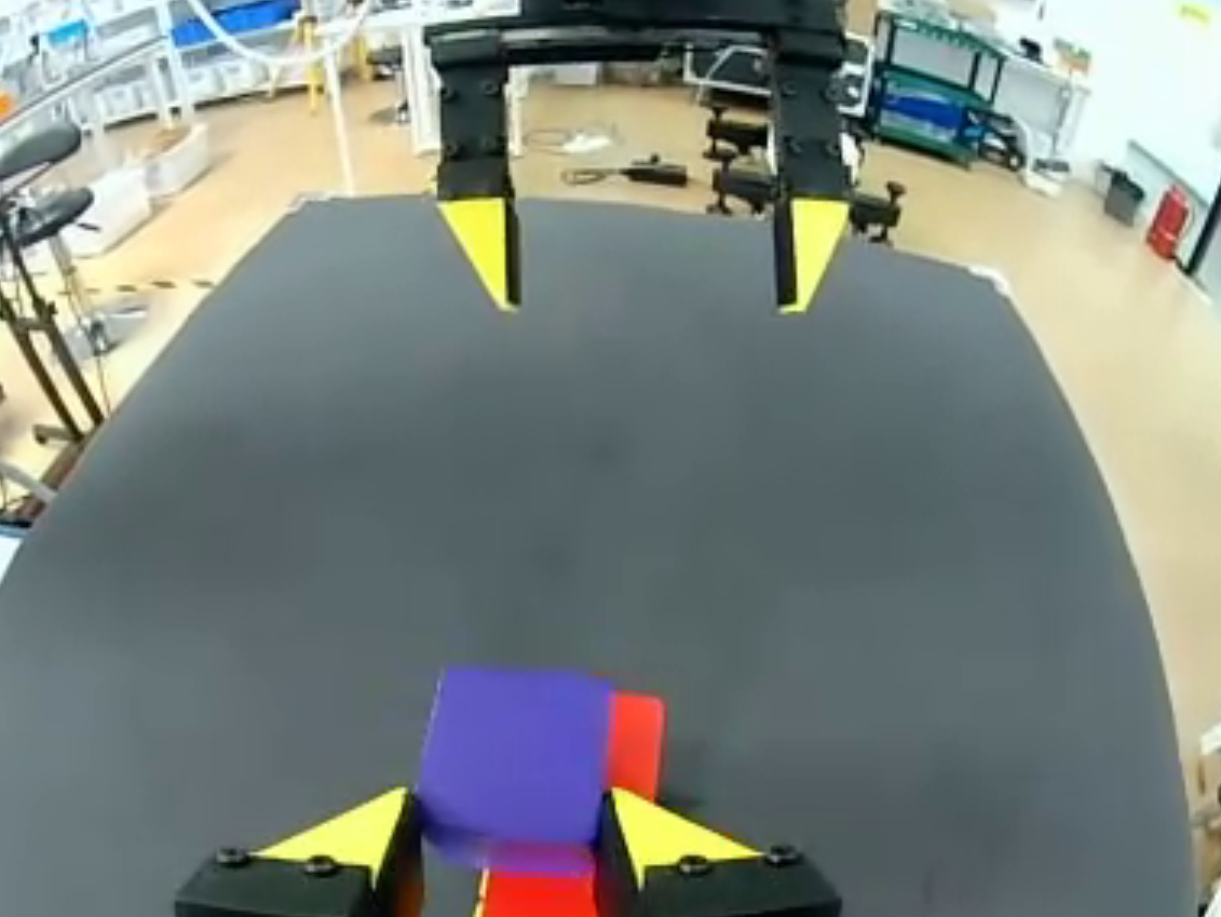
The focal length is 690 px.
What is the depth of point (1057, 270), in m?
2.150
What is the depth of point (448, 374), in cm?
40.6
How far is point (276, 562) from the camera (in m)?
0.325
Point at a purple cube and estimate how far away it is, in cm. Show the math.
Pixel: (516, 737)
Edges: (421, 758), (604, 779)
Size in the image = sqrt((604 - 421)^2 + (779 - 758)^2) = 184 px
Real size ≈ 3.0 cm
Distance = focal length * real size / size in the image = 690 * 3.0 / 184 = 11.2 cm
